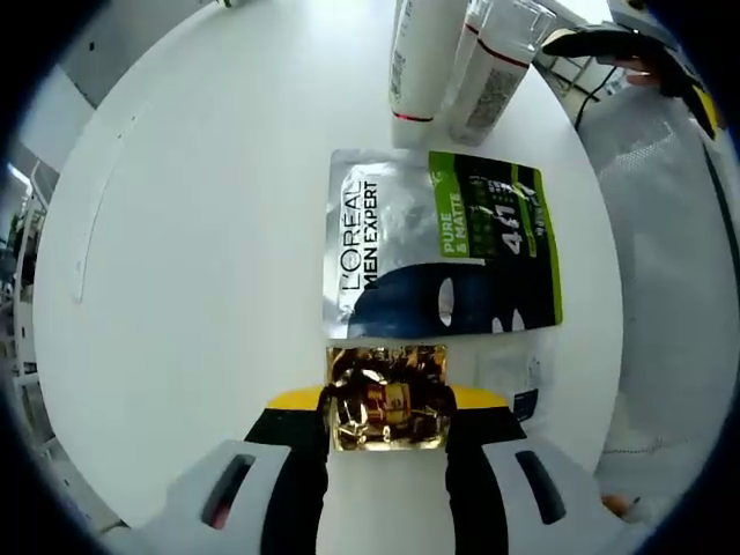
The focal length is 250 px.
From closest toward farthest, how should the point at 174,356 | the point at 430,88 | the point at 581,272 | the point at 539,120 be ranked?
the point at 430,88
the point at 174,356
the point at 581,272
the point at 539,120

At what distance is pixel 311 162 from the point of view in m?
0.14

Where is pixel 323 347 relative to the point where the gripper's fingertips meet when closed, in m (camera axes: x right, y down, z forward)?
(-0.025, -0.013, 0.002)

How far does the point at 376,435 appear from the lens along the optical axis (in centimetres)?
10.9

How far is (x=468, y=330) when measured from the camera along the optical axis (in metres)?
0.13

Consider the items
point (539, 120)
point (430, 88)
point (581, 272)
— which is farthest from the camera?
point (539, 120)

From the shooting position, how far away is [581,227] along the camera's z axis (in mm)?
148

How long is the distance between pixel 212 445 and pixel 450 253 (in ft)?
0.66

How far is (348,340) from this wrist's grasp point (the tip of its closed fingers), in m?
0.02

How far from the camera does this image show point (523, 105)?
171 mm

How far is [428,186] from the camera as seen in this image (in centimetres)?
14.0

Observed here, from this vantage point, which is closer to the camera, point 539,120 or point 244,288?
point 244,288

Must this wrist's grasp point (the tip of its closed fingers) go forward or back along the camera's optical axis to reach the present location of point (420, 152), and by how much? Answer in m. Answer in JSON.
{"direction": "forward", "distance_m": 0.022}

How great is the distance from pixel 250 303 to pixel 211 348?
0.04m

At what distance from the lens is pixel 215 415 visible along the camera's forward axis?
4.51 inches

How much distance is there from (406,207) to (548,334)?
4.98 inches

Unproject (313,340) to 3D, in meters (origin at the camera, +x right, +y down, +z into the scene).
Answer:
(-0.033, 0.034, 0.127)

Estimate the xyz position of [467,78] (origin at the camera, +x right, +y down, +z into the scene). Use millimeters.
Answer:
(52, -112, 96)

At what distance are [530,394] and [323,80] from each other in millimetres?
296

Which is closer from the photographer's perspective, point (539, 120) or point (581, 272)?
point (581, 272)

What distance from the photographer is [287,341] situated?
0.414ft

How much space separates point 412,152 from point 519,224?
8.7 centimetres

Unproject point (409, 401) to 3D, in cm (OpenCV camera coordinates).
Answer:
(1.7, 6.2, 11.0)

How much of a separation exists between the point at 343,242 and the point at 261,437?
0.343 feet

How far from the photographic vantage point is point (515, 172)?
0.487ft

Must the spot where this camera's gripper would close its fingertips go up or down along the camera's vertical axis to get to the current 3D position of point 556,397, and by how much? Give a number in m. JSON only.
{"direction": "down", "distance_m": 0.036}

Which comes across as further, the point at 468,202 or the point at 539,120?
the point at 539,120
